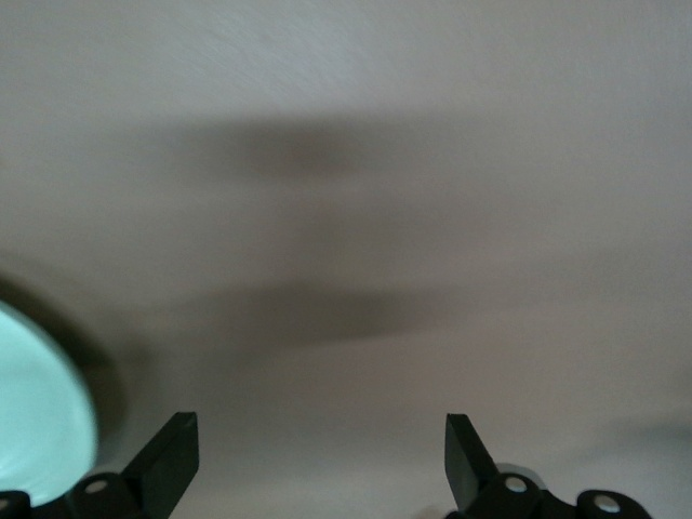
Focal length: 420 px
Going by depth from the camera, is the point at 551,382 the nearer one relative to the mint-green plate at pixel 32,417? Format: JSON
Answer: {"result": false}
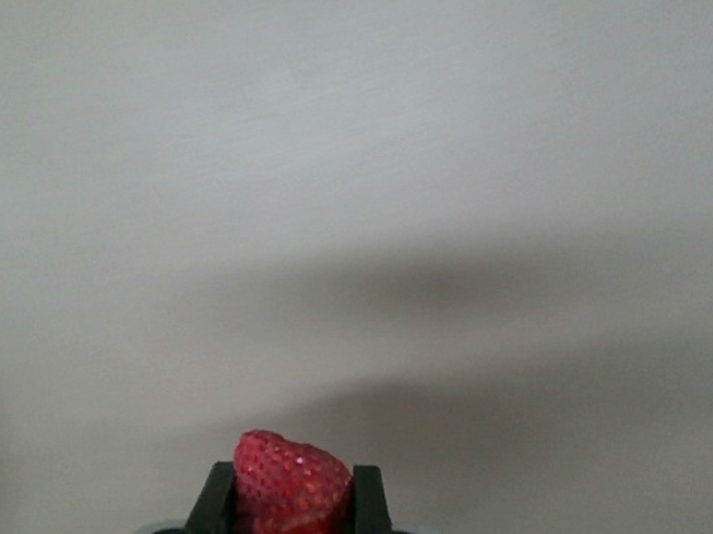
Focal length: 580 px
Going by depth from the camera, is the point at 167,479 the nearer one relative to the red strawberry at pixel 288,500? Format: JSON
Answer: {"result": false}
